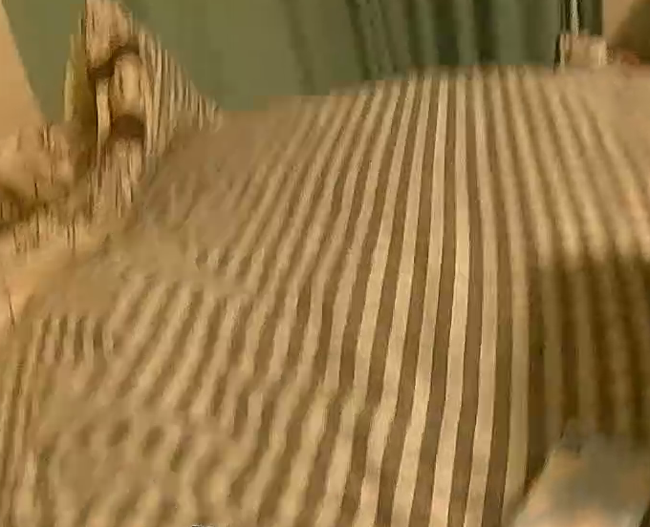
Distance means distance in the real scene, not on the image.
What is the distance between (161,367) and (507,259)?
9.07 inches

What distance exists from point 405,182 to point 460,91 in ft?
0.611

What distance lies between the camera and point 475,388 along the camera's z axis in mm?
307

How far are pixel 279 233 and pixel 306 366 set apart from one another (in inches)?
5.78

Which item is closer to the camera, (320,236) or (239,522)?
(239,522)

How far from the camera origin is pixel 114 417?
0.999ft

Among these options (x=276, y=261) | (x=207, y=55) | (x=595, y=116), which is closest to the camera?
(x=276, y=261)

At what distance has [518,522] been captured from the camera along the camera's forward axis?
223 mm

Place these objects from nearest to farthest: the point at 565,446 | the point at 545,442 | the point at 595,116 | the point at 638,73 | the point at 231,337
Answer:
the point at 565,446 < the point at 545,442 < the point at 231,337 < the point at 595,116 < the point at 638,73

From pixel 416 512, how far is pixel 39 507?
18.9cm

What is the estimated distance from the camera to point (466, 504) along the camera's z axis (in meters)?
0.257

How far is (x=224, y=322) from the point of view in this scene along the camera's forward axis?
382 mm

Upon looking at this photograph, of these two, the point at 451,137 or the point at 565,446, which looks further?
the point at 451,137

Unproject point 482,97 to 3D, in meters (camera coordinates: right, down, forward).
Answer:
(0.153, -0.175, 0.579)

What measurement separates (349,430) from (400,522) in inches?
2.40

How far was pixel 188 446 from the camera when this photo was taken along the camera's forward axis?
0.295 m

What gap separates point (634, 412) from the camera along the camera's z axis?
263 millimetres

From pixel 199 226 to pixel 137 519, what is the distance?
0.951 feet

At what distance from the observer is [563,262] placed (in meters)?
0.357

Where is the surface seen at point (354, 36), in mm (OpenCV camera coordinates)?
(73, -896, 2213)

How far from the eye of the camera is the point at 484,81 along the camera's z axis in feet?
2.017

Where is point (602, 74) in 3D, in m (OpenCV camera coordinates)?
(0.287, -0.219, 0.572)

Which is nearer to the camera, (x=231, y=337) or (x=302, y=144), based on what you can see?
(x=231, y=337)
